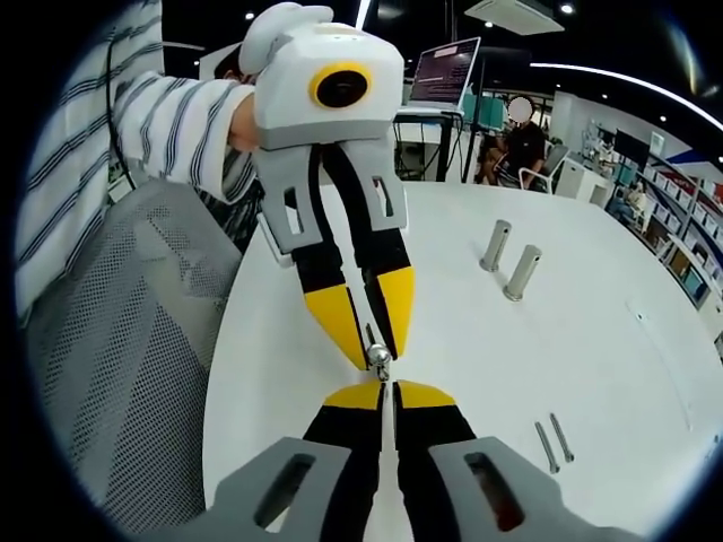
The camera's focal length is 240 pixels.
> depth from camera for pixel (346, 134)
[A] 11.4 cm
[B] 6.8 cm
[A]
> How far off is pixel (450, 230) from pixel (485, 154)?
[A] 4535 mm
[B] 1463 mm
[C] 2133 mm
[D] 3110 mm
[C]
